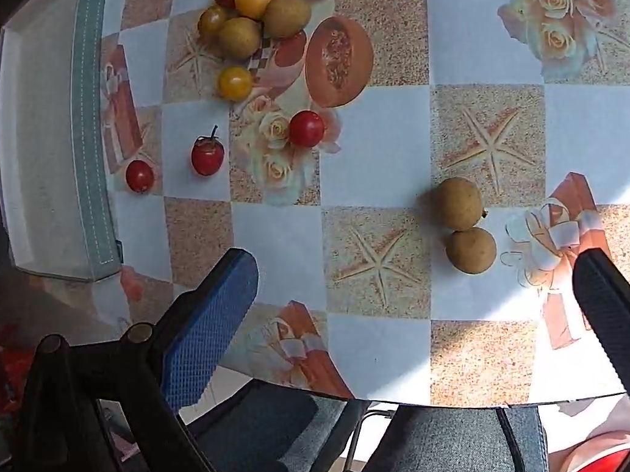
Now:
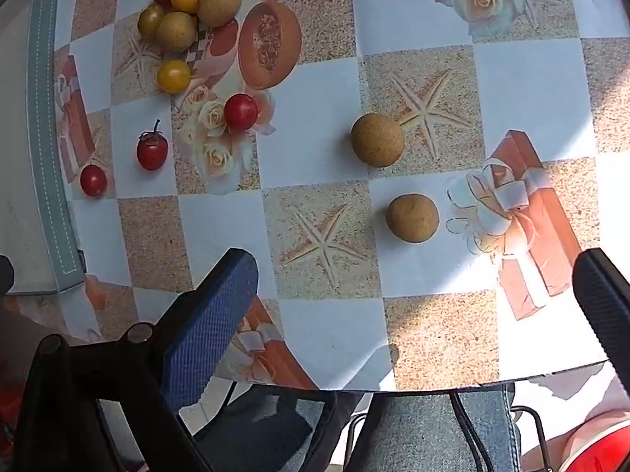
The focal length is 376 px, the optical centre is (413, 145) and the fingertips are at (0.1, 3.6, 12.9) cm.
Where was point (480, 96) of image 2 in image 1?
[546, 137]
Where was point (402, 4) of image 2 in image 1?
[478, 36]
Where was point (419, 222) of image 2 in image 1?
[479, 256]
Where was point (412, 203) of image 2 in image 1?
[474, 237]
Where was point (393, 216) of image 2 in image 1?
[455, 249]
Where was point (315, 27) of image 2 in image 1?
[388, 50]
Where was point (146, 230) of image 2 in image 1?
[192, 231]
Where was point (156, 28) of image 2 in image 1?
[218, 31]
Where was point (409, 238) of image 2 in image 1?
[467, 269]
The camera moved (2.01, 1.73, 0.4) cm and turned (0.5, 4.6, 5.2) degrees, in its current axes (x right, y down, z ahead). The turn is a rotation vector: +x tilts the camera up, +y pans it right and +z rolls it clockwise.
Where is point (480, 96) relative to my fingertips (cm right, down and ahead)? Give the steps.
Same point in image 1: (546, 137)
Lens distortion: small
Without the rotation = (546, 137) rotated by (-0.5, -4.6, -5.2) degrees = (512, 130)
Disparity in y = 130 - 96 = 34 px
Pixels from centre = 130 - 145 = -15 px
Depth = (focal length × move down - pixels from centre × move ahead) / disparity = (376 × 1.73 - (-15) × 0.4) / 34 = (650.48 - (-6)) / 34 = 656.48 / 34 = 19.3 cm
Right of the camera = (x - centre x) × depth / focal length = (480 - 413) × 19.3 / 376 = 3.4 cm
Down from the camera = (y - centre y) × depth / focal length = (96 - 145) × 19.3 / 376 = -2.5 cm
Offset = (right, down, depth) - fingertips = (3.4, -2.5, 19.3) - (0.1, 3.6, 12.9) = (3.3, -6.1, 6.4) cm
If I closed now, would that point be between the fingertips? no
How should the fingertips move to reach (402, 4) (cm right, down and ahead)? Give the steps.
Same point in image 1: (478, 36)
Lens distortion: too large to triangulate
Depth ≈ 19.6 cm
Right of the camera ≈ -0.6 cm
Down from the camera ≈ -7.7 cm
Offset = (right, down, depth) - fingertips = (-0.6, -7.7, 19.6) - (0.1, 3.6, 12.9) = (-0.7, -11.3, 6.7) cm
If I closed now, would that point be between the fingertips? no
